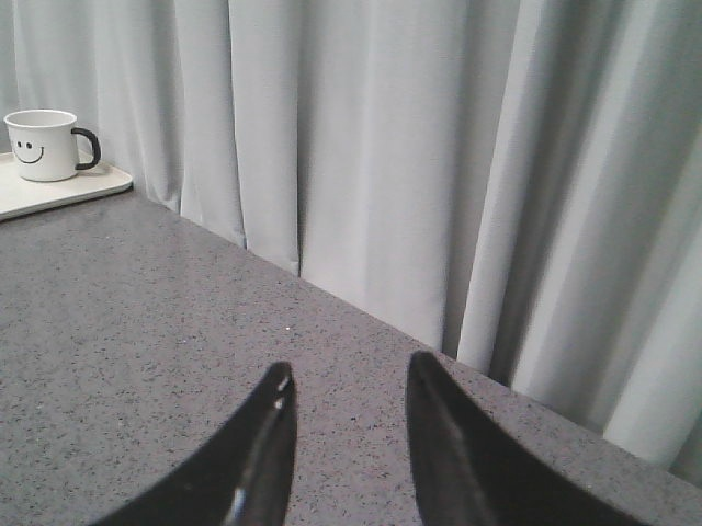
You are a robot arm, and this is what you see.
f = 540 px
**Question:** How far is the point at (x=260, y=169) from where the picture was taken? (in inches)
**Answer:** About 24.1in from the camera.

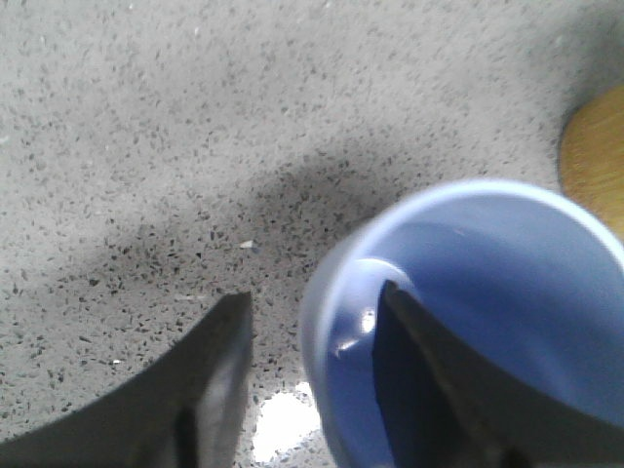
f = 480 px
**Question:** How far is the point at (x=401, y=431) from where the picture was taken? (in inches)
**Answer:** About 4.0in from the camera.

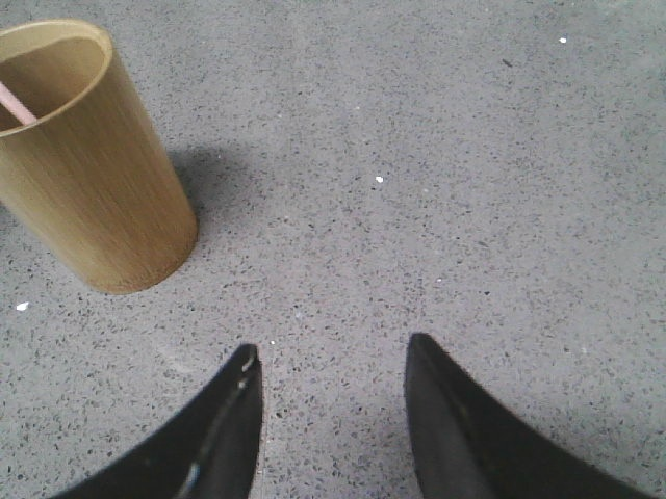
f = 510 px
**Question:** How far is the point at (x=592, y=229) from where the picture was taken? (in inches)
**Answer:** About 12.2in from the camera.

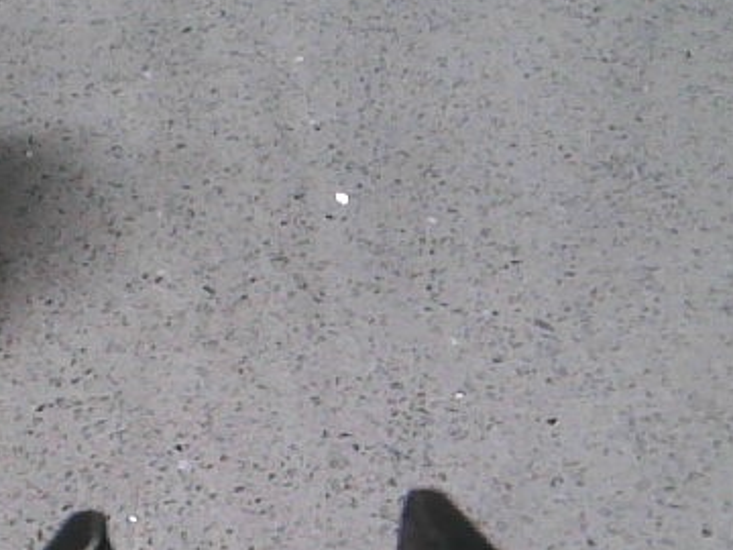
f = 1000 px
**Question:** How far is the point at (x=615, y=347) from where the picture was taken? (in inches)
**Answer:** About 12.3in from the camera.

